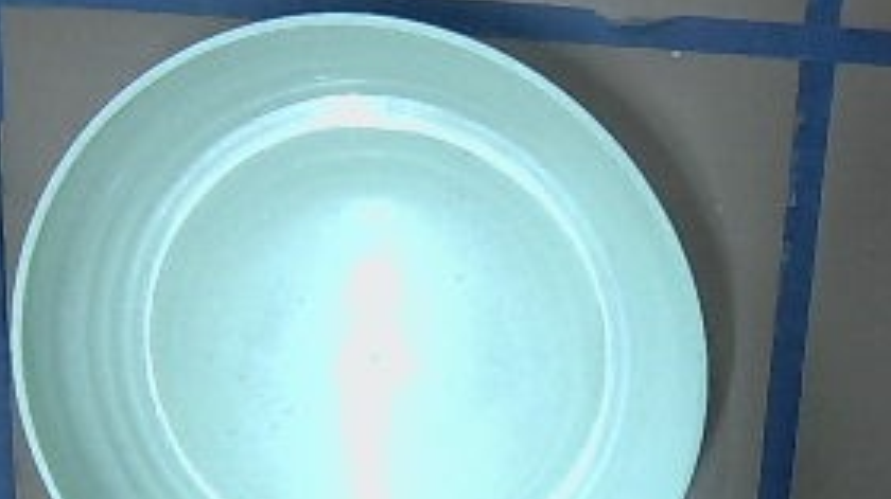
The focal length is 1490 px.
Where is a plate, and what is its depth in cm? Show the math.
Position in the image: (361, 313)
Edges: (14, 354), (704, 354)
Size in the image = 704 - 14 = 690 px
Real size ≈ 19.4 cm
Depth = focal length · real size / size in the image = 1490 · 19.4 / 690 = 41.9 cm
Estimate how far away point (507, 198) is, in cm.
41.9
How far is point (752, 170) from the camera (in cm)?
42.3
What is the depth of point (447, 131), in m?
0.41
